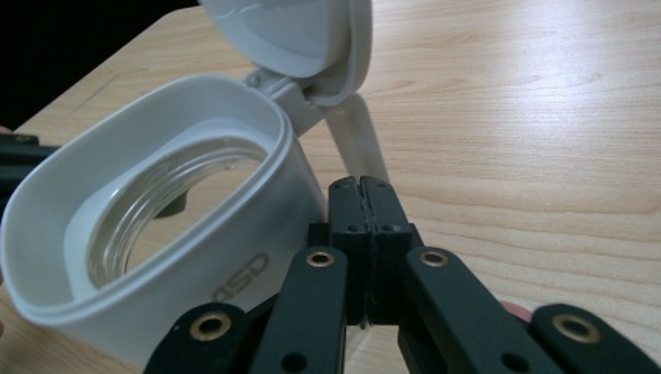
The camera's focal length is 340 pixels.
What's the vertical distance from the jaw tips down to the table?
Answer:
Around 6.0 centimeters.
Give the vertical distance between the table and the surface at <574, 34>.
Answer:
Around 0.0 centimeters.
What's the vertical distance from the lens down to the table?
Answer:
Around 14.9 centimeters.
